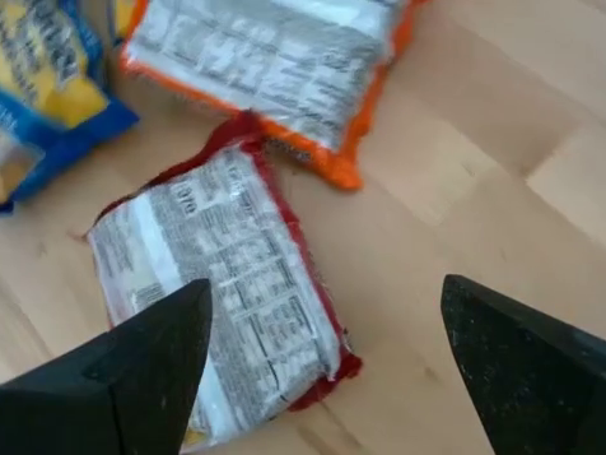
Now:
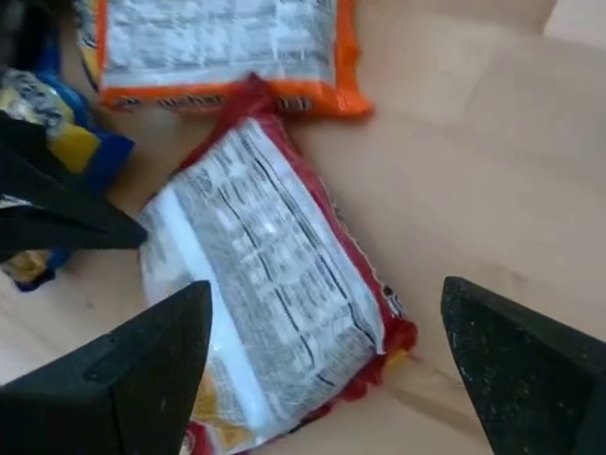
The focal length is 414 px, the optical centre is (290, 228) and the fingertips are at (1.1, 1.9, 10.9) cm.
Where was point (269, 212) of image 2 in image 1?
[249, 246]
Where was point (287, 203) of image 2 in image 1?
[269, 242]
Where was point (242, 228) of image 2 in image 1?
[220, 255]
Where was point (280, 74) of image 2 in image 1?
[295, 126]
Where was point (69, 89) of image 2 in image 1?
[87, 29]
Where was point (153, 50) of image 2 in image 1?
[188, 44]
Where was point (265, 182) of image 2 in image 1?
[248, 217]
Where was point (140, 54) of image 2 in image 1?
[174, 42]
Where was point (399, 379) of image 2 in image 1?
[309, 418]
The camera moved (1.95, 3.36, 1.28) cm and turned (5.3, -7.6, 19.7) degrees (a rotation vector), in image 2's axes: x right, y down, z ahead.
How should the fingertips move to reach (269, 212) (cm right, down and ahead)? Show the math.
Same point in image 1: (249, 246)
Lens distortion: small
With the camera's turn undone = (249, 246) rotated by (-5.3, 7.6, -19.7) degrees = (318, 287)
Shift in y = 287 - 212 = 75 px
Pixels from centre = 287 - 228 = 59 px
Depth = (focal length * move down - pixels from centre * move ahead) / shift = (414 * 3.36 - 59 * 1.28) / 75 = (1391.04 - 75.52) / 75 = 1315.52 / 75 = 17.5 cm
Right of the camera = (x - centre x) * depth / focal length = (269 - 290) * 17.5 / 414 = -0.9 cm
Down from the camera = (y - centre y) * depth / focal length = (212 - 228) * 17.5 / 414 = -0.7 cm
From the fingertips = (right, down, depth) - fingertips = (-0.9, -0.7, 17.5) - (1.1, 1.9, 10.9) = (-2.0, -2.6, 6.6) cm
Would the fingertips close on that exact spot? no
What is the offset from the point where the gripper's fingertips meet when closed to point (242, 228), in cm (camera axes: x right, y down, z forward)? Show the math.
Same point in image 1: (220, 255)
Lens distortion: small
With the camera's turn undone = (220, 255) rotated by (-5.3, 7.6, -19.7) degrees = (294, 305)
Shift in y = 305 - 228 = 77 px
Pixels from centre = 305 - 228 = 77 px
Depth = (focal length * move down - pixels from centre * move ahead) / shift = (414 * 3.36 - 77 * 1.28) / 77 = (1391.04 - 98.56) / 77 = 1292.48 / 77 = 16.8 cm
Right of the camera = (x - centre x) * depth / focal length = (242 - 290) * 16.8 / 414 = -1.9 cm
Down from the camera = (y - centre y) * depth / focal length = (228 - 228) * 16.8 / 414 = 0.0 cm
From the fingertips = (right, down, depth) - fingertips = (-1.9, 0.0, 16.8) - (1.1, 1.9, 10.9) = (-3.0, -1.9, 5.9) cm
Would the fingertips close on that exact spot? no
